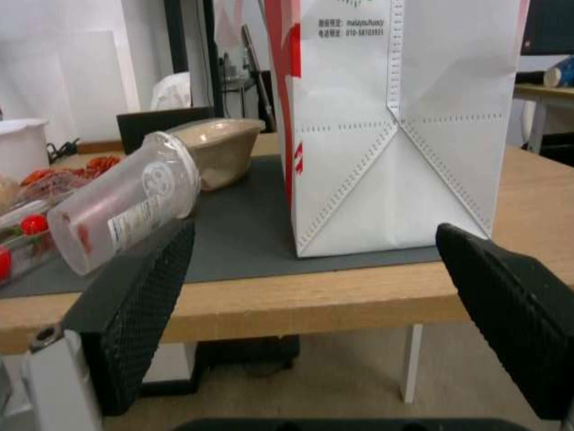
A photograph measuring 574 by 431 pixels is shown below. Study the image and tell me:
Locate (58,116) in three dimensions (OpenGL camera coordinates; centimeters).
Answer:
(-63.1, 20.6, -80.3)

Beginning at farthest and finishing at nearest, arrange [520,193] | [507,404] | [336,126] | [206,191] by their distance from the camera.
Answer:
1. [507,404]
2. [206,191]
3. [520,193]
4. [336,126]

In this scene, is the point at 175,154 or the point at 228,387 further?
the point at 228,387

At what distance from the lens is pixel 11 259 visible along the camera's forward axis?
28.0cm

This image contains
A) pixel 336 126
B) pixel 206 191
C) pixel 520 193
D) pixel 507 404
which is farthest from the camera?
pixel 507 404

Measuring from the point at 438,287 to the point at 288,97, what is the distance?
0.16 meters

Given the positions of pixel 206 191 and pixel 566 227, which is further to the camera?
pixel 206 191

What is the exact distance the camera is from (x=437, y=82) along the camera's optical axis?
0.742ft

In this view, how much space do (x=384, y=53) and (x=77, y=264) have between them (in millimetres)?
299

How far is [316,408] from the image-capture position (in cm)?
100.8

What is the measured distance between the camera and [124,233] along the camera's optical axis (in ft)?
0.94

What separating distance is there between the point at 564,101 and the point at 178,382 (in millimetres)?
1582

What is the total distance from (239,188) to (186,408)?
859 mm

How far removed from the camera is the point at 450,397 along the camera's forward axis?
0.98 meters

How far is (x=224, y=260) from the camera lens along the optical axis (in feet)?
0.91

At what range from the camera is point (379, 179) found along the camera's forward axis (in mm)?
243

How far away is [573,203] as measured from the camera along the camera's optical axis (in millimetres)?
296

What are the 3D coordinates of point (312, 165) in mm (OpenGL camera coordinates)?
(21, 30, -238)

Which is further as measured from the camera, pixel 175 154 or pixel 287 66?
pixel 175 154

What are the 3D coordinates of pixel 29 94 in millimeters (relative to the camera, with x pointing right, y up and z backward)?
(-693, 244, -785)

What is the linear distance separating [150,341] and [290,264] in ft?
0.59

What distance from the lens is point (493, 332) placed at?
0.09 m

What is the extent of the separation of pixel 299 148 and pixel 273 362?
1061 mm
